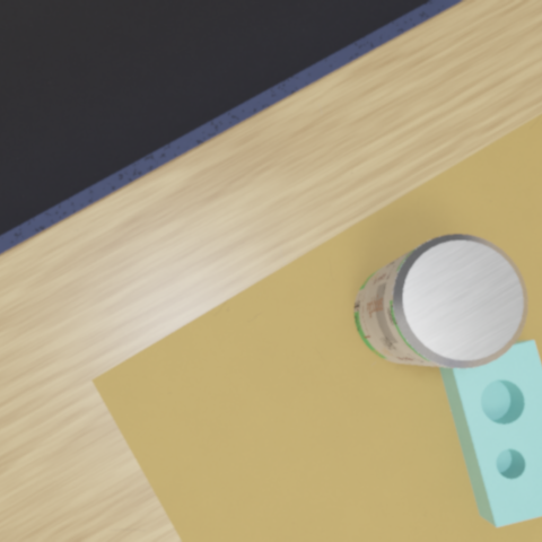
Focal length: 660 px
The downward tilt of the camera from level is 83 degrees.
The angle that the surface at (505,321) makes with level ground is 0 degrees.
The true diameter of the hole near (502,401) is 3 centimeters.
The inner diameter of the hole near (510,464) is 2 centimeters.
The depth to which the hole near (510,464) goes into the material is 2 centimeters.
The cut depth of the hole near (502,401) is 2 centimeters.
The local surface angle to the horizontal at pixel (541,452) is 0 degrees.
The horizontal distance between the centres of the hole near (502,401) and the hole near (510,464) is 4 centimeters.
